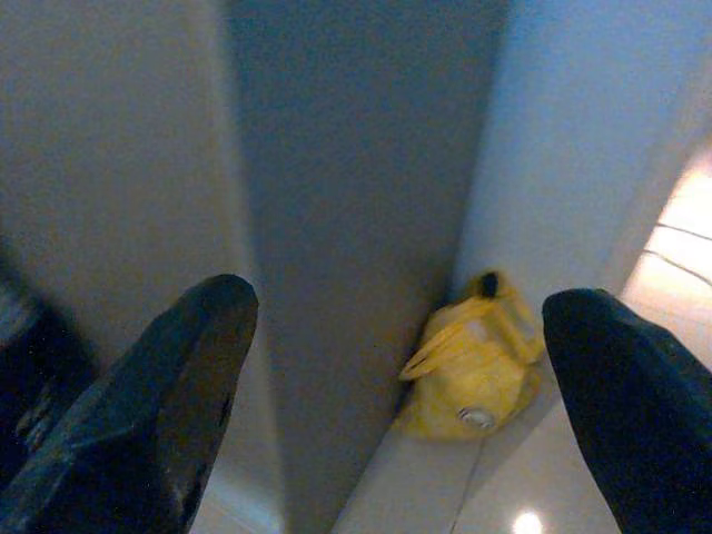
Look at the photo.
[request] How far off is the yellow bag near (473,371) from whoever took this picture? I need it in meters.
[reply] Roughly 0.781 m from the viewpoint.
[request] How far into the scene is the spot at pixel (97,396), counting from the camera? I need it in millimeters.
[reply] The depth is 63 mm.
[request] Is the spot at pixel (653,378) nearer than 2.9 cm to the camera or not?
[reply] no
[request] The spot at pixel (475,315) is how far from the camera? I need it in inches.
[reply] I'd say 32.0 in.
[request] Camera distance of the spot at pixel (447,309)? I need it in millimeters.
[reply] 832 mm.
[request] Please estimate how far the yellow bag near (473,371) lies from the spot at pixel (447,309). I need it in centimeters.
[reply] Around 11.8 cm, point to point.
